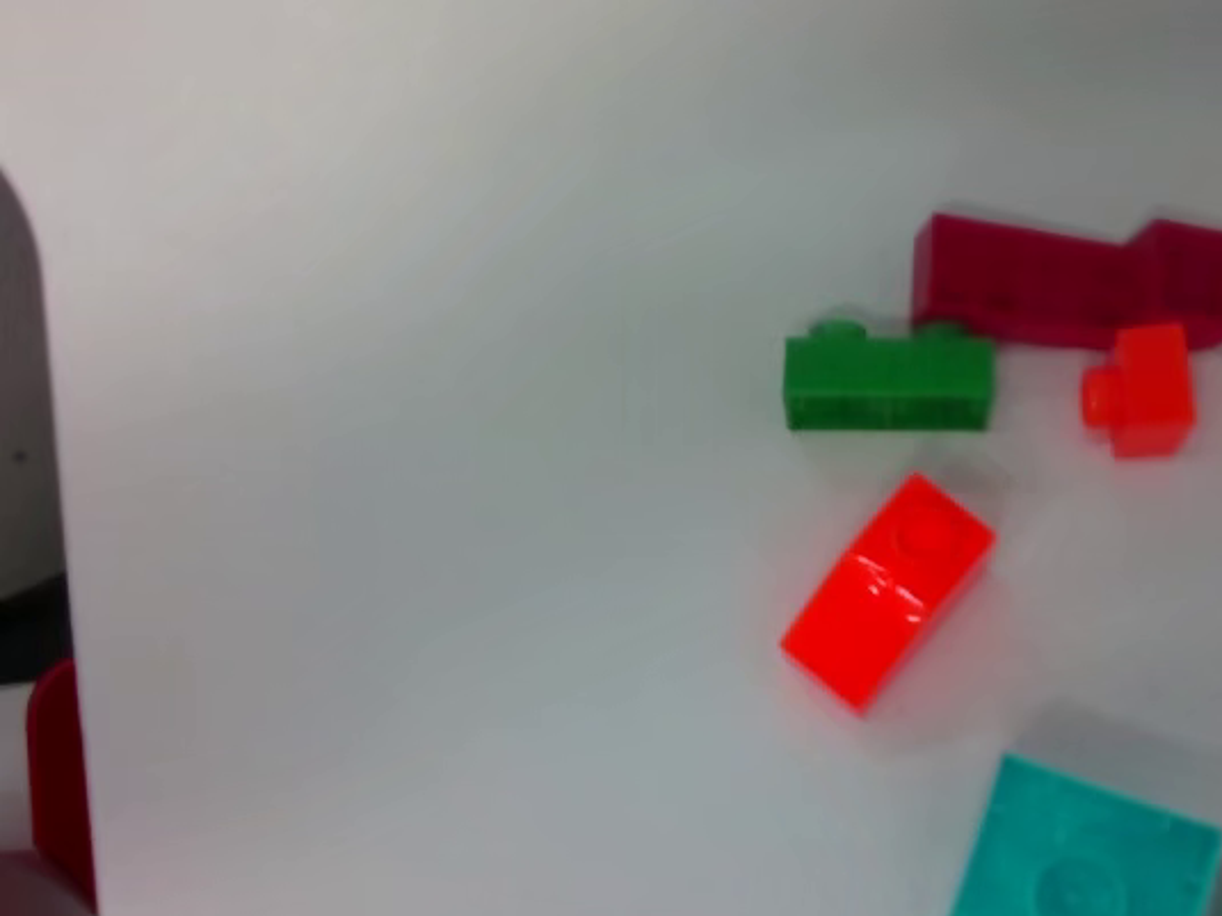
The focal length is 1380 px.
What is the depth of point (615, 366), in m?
0.222
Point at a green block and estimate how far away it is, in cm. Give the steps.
Position in the image: (846, 378)
Edge pixels: (784, 374), (992, 374)
Size in the image = 992 - 784 = 208 px
Physical size ~ 3.1 cm
Depth = focal length * physical size / size in the image = 1380 * 3.1 / 208 = 20.6 cm
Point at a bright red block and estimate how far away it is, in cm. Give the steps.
Position in the image: (880, 595)
Edge pixels: (818, 676), (955, 502)
Size in the image = sqrt((955 - 818)**2 + (676 - 502)**2) = 221 px
Physical size ~ 3.2 cm
Depth = focal length * physical size / size in the image = 1380 * 3.2 / 221 = 20.0 cm
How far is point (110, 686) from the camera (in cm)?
21.6
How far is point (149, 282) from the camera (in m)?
0.233
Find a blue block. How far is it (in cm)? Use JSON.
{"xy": [1088, 880], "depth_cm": 18.6}
